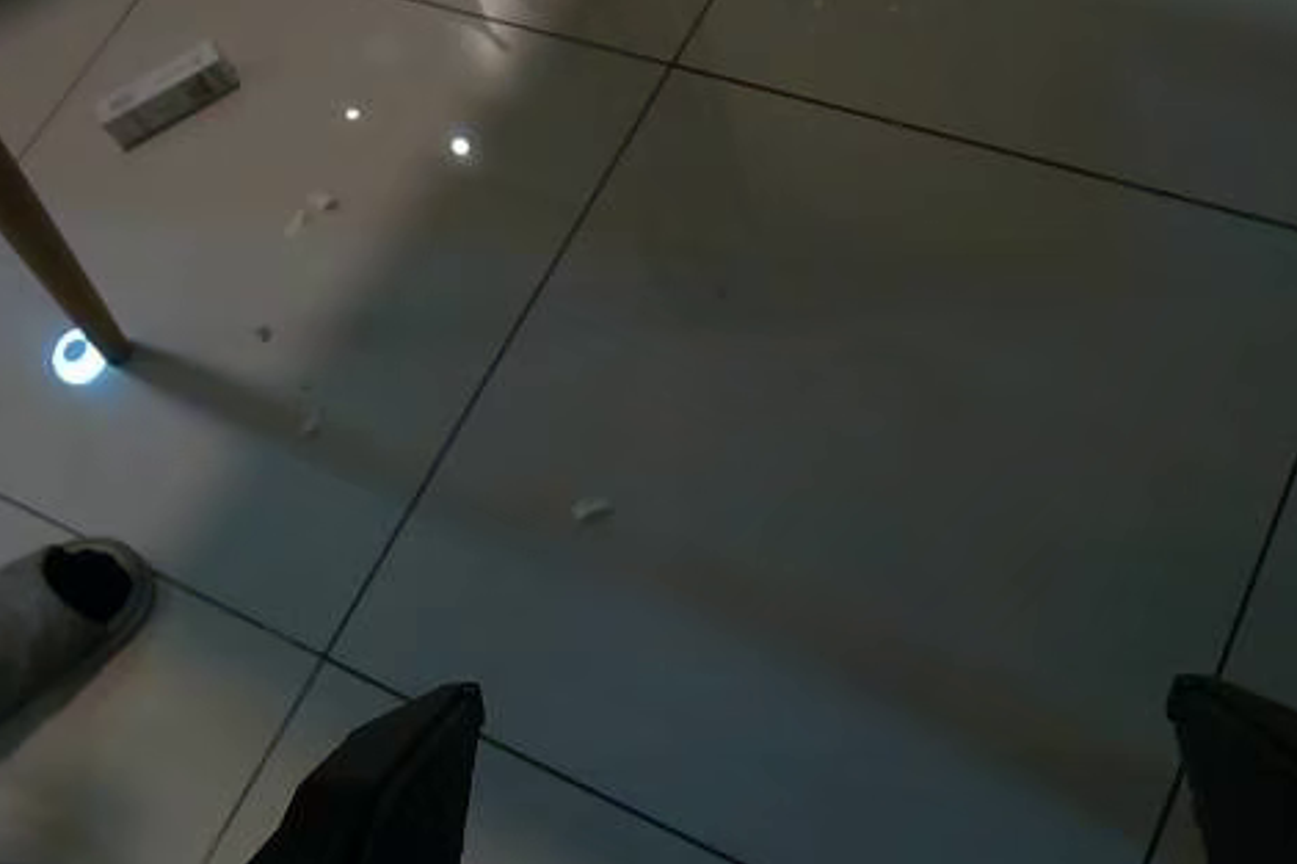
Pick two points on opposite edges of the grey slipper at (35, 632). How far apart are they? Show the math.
True size: about 9.2 cm
Endpoints: (1, 572), (62, 680)
Apparent size = sqrt((62 - 1)^2 + (680 - 572)^2) = 124 px
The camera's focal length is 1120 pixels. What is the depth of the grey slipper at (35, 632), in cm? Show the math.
Depth = focal length * true size / apparent size = 1120 * 9.2 / 124 = 83.1 cm
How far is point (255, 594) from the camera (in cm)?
83.8
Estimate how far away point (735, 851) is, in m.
0.706
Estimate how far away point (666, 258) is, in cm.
89.5
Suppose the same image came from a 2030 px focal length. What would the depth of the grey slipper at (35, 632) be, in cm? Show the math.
Depth = focal length * true size / apparent size = 2030 * 9.2 / 124 = 150.6 cm
